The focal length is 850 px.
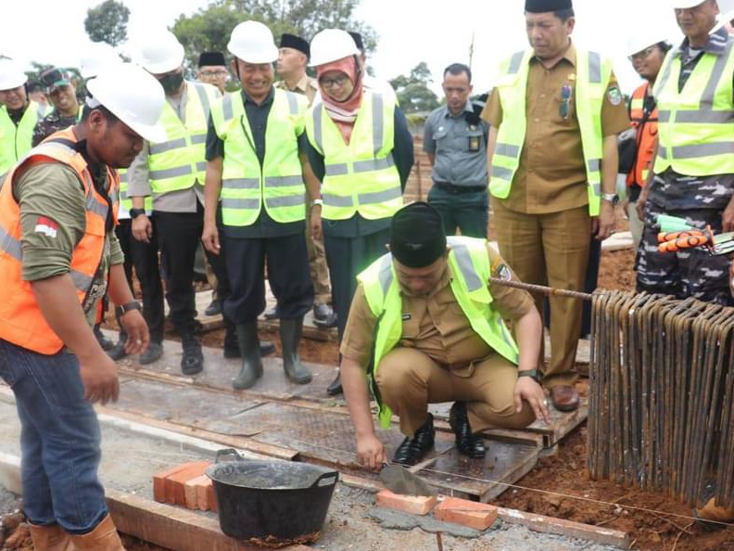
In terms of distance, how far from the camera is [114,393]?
3038 mm

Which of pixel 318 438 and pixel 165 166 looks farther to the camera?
pixel 165 166

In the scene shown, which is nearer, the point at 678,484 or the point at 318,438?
the point at 678,484

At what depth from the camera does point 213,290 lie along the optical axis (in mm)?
8071

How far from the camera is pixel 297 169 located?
5.43 metres

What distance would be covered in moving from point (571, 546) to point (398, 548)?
0.66 m

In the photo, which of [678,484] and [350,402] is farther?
[350,402]

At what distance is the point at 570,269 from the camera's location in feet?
15.6

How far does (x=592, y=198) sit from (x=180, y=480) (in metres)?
2.59

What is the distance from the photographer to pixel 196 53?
106ft

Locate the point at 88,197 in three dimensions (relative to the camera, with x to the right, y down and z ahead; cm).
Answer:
(-97, -27, 302)

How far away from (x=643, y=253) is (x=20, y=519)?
3326mm

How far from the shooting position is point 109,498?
3692mm

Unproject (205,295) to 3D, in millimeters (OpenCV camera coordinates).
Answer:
(-1562, 191, 8361)

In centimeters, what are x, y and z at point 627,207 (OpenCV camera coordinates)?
(225, -59, 723)

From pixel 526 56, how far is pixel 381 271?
1684 mm

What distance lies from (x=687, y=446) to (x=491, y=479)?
1116 mm

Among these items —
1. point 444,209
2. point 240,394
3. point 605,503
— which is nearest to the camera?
point 605,503

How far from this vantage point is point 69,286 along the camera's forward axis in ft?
9.40

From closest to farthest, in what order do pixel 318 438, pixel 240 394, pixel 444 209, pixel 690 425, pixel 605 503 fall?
pixel 690 425
pixel 605 503
pixel 318 438
pixel 240 394
pixel 444 209

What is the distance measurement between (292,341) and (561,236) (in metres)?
1.94

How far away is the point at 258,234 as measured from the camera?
5.36m

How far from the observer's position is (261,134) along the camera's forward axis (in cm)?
533
